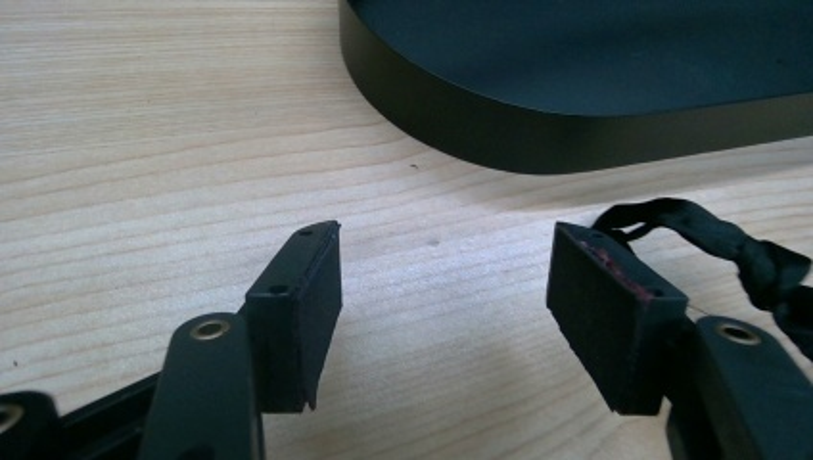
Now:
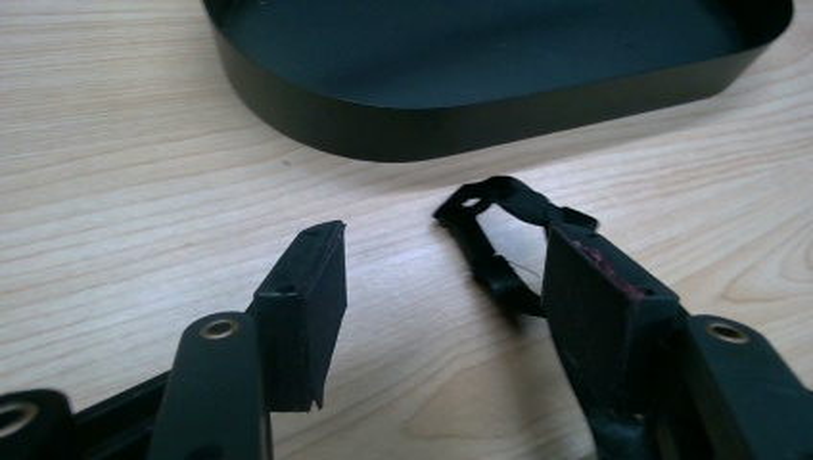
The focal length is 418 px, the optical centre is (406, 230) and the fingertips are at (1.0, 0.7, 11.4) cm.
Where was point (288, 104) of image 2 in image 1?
[415, 97]
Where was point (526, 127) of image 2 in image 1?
[671, 145]
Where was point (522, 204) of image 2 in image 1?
[708, 233]
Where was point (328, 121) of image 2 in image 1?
[458, 121]
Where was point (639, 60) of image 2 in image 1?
[793, 77]
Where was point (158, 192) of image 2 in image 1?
[278, 188]
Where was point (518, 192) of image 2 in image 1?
[700, 219]
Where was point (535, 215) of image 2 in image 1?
[727, 248]
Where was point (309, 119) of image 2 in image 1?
[437, 117]
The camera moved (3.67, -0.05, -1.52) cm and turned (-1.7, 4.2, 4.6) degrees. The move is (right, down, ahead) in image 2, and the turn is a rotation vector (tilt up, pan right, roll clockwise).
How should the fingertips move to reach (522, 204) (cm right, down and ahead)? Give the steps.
In image 1: (708, 233)
Lens distortion: small
Corrected for the turn = (708, 233) rotated by (1.7, -4.2, -4.6) degrees = (663, 199)
Disparity in x = 663 - 522 = 141 px
Pixels from centre = 663 - 406 = 257 px
Depth = (focal length · move right - pixels from centre · move ahead) / disparity = (418 · 3.67 - 257 · (-1.52)) / 141 = (1534.06 - (-390.64)) / 141 = 1924.7 / 141 = 13.7 cm
Right of the camera = (x - centre x) · depth / focal length = (522 - 406) · 13.7 / 418 = 3.8 cm
Down from the camera = (y - centre y) · depth / focal length = (204 - 230) · 13.7 / 418 = -0.9 cm
Offset = (right, down, depth) - fingertips = (3.8, -0.9, 13.7) - (1.0, 0.7, 11.4) = (2.8, -1.6, 2.3) cm
Between the fingers? no
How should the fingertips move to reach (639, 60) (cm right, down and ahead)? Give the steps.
In image 1: (793, 77)
Lens distortion: small
Corrected for the turn = (793, 77) rotated by (1.7, -4.2, -4.6) degrees = (731, 45)
Disparity in x = 731 - 639 = 92 px
Pixels from centre = 731 - 406 = 325 px
Depth = (focal length · move right - pixels from centre · move ahead) / disparity = (418 · 3.67 - 325 · (-1.52)) / 92 = (1534.06 - (-494)) / 92 = 2028.06 / 92 = 22.0 cm
Right of the camera ≈ 12.4 cm
Down from the camera ≈ -9.1 cm
Offset = (right, down, depth) - fingertips = (12.4, -9.1, 22.0) - (1.0, 0.7, 11.4) = (11.4, -9.8, 10.6) cm
Between the fingers? no
